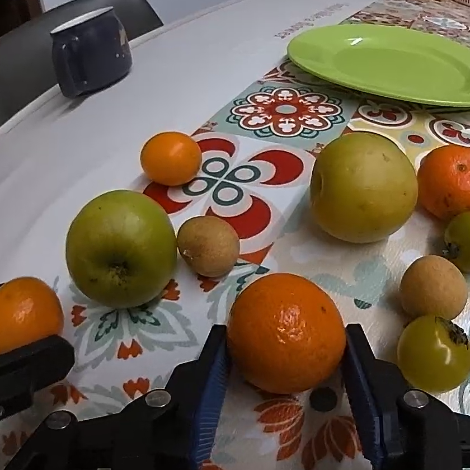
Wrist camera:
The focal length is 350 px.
Which side edge of the frame is the small green fruit seen at <435, 352> closest to: right or left?
Answer: right
If this image were projected onto a thin screen and watched from behind the screen, would the small green fruit seen at <435, 352> appear to the left or right of the larger orange seen at <287, 332>?
Answer: left
